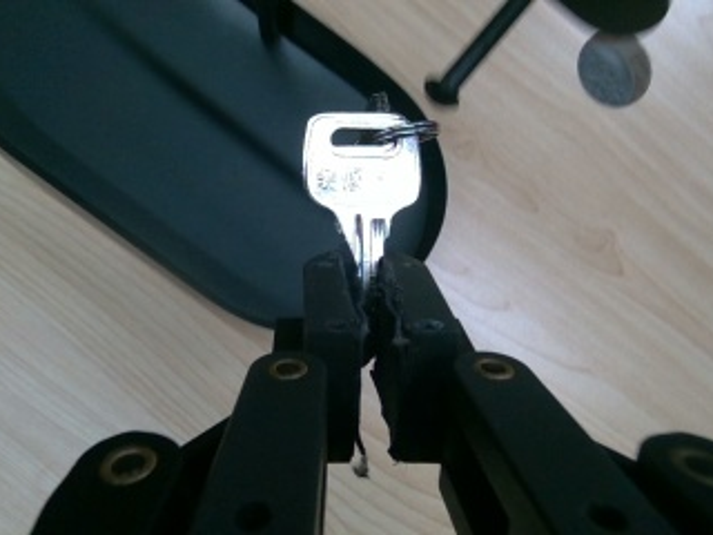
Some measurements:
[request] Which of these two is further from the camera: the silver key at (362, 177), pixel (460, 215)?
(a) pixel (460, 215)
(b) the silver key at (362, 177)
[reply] a
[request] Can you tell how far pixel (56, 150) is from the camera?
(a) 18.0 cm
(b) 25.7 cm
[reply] b
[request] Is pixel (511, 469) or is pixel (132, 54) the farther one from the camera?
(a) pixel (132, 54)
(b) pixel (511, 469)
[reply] a
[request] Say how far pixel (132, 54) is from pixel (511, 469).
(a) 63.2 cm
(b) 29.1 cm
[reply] b
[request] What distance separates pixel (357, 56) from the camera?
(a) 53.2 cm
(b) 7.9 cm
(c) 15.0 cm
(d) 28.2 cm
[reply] d
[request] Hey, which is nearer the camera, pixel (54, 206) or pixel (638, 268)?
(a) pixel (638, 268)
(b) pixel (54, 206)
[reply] b
